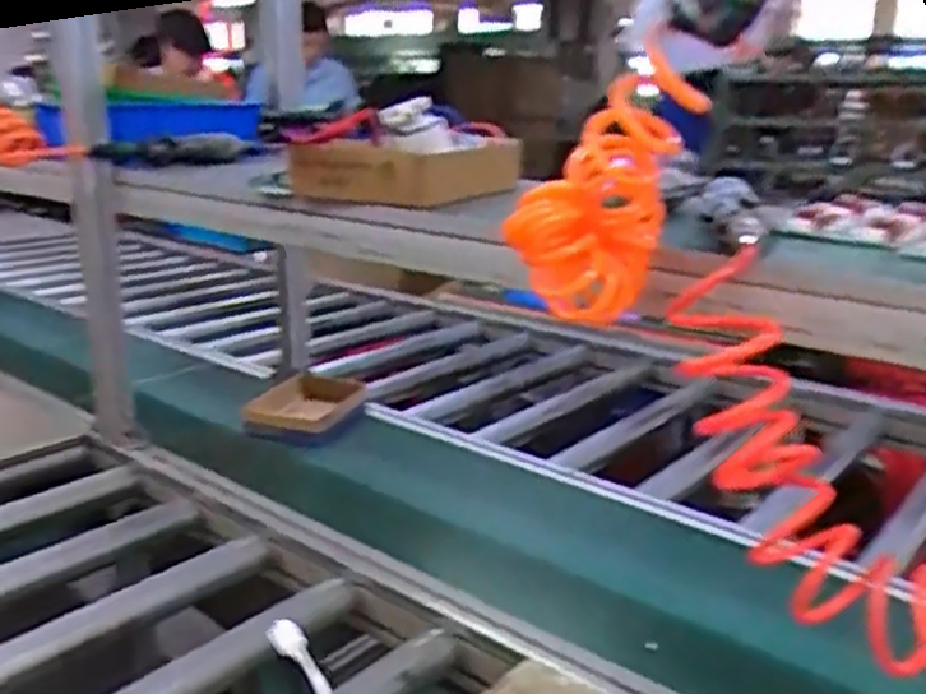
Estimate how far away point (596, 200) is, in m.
0.578
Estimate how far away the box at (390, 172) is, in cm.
100.0
